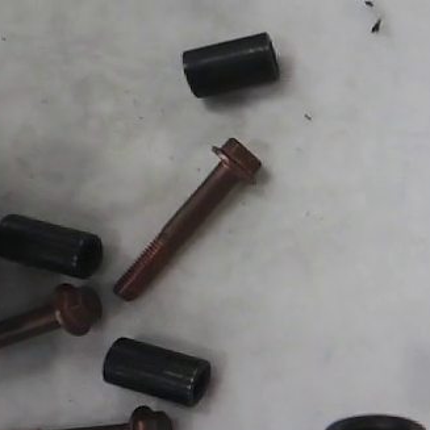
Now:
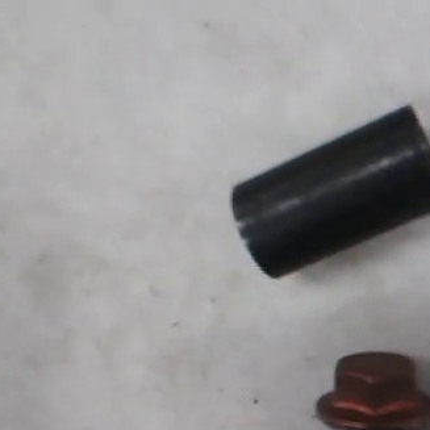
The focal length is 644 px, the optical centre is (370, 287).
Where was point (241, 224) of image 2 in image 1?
[185, 65]
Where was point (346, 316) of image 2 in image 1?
[224, 128]
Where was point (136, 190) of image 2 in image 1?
[138, 55]
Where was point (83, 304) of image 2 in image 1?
[98, 102]
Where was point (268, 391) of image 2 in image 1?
[179, 157]
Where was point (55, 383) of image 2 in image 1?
[74, 135]
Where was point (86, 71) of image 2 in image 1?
[129, 0]
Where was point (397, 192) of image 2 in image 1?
[254, 66]
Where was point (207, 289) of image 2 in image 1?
[161, 106]
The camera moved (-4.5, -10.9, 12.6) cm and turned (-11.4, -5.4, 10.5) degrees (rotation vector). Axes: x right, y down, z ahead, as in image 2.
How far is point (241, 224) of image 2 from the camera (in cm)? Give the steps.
Same point in image 1: (185, 65)
Lens distortion: small
Corrected for the turn = (185, 65) rotated by (11.4, 5.4, -10.5) degrees = (184, -46)
Parallax in y = -46 − 224 = -270 px
Pixels from centre = -46 − 287 = -333 px
Depth = (focal length × move down − pixels from centre × move ahead) / parallax = (644 × (-10.9) − (-333) × 12.6) / (-270) = (-7019.6 − (-4195.8)) / (-270) = -2823.8 / (-270) = 10.5 cm
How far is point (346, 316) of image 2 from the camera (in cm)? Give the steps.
Same point in image 1: (224, 128)
Lens distortion: small
Corrected for the turn = (224, 128) rotated by (11.4, 5.4, -10.5) degrees = (239, 15)
Parallax in y = 15 − 316 = -301 px
Pixels from centre = 15 − 287 = -272 px
Depth = (focal length × move down − pixels from centre × move ahead) / parallax = (644 × (-10.9) − (-272) × 12.6) / (-301) = (-7019.6 − (-3427.2)) / (-301) = -3592.4 / (-301) = 11.9 cm
